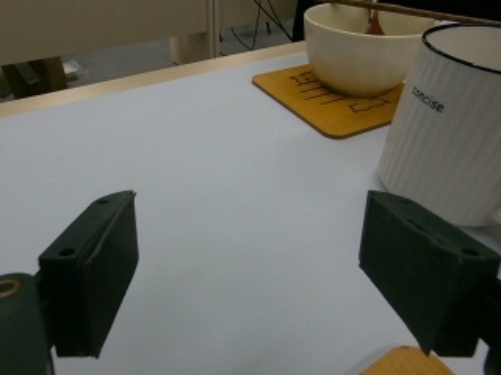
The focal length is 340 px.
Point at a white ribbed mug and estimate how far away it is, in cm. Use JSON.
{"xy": [467, 161], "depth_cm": 17.6}
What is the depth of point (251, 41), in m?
2.379
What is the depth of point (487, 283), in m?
0.066
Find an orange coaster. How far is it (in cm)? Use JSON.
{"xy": [340, 114], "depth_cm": 30.8}
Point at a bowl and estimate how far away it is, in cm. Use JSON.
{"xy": [362, 63], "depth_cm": 29.3}
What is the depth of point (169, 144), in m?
0.279
